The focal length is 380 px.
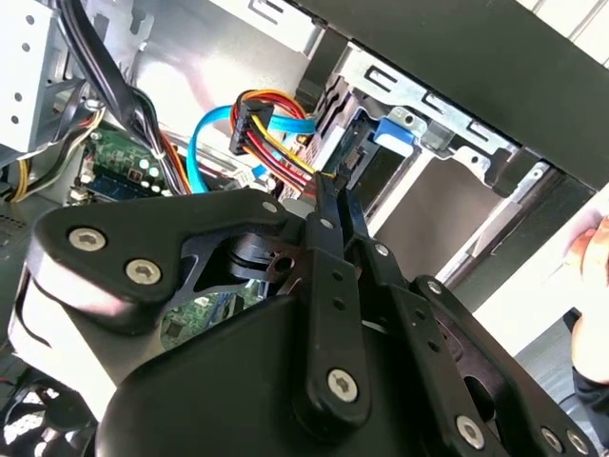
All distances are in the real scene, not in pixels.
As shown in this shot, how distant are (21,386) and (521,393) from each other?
40.7 cm

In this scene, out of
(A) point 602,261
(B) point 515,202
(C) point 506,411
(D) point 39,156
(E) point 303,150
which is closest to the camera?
(C) point 506,411

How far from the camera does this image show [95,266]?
0.07 metres

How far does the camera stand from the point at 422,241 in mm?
251

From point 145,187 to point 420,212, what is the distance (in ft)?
0.74

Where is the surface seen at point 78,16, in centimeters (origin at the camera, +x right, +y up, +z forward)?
(-9.8, 9.1, 16.2)

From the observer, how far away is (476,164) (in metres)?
0.17

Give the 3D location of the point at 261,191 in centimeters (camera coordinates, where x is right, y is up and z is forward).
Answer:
(-1.3, 1.1, 11.9)

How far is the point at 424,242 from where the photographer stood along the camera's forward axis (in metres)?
0.25

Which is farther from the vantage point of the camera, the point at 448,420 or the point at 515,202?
the point at 515,202

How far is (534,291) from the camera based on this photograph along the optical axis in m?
0.41

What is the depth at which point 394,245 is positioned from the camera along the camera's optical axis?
0.948 feet

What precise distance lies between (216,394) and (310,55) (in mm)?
116

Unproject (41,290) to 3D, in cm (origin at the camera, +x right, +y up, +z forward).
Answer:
(-4.9, -1.2, 6.9)

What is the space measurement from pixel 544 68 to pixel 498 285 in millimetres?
97

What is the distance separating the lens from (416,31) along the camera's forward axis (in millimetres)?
127

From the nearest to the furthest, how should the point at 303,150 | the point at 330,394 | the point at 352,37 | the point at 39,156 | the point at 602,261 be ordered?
the point at 330,394 < the point at 352,37 < the point at 303,150 < the point at 39,156 < the point at 602,261

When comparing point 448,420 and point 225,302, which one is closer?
point 448,420

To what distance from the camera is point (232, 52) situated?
0.29m

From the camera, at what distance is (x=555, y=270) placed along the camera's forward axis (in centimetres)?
39.2

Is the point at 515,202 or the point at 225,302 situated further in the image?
the point at 225,302

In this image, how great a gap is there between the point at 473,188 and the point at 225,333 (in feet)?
0.62

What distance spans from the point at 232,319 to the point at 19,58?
0.451 feet
